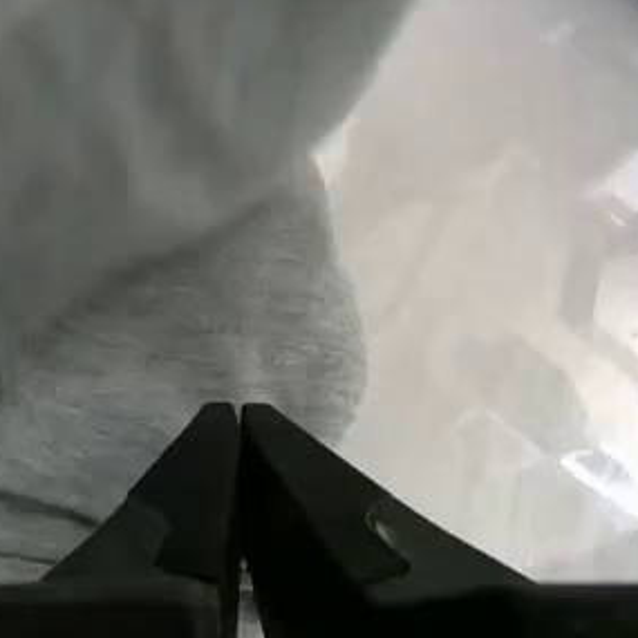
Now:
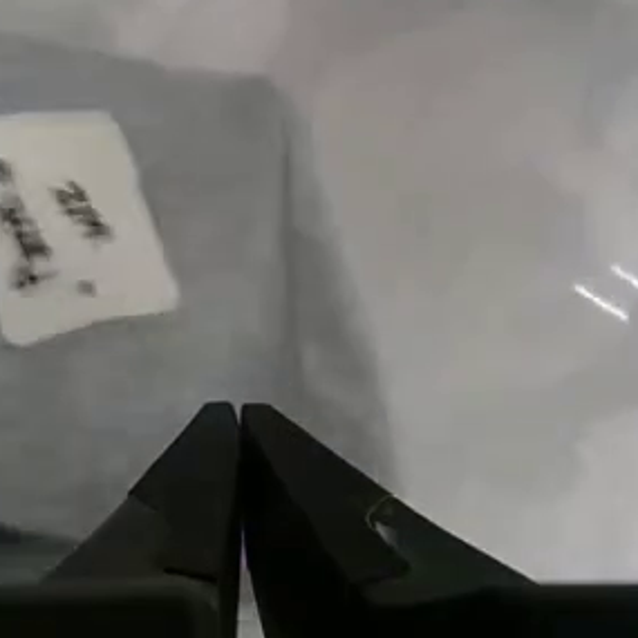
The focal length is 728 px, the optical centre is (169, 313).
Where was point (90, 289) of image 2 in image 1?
moved
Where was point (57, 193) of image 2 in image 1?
moved
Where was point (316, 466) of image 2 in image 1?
on the gripper
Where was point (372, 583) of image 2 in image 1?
on the gripper
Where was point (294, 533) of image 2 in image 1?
on the gripper
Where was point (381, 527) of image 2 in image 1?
on the gripper
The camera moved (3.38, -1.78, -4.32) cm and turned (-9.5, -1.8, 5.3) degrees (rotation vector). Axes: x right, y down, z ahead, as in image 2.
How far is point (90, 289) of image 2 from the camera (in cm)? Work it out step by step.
In image 1: it moved, so can't triangulate
Depth ≈ 17.3 cm
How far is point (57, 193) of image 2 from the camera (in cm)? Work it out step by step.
In image 1: it moved, so can't triangulate
Depth ≈ 18.0 cm
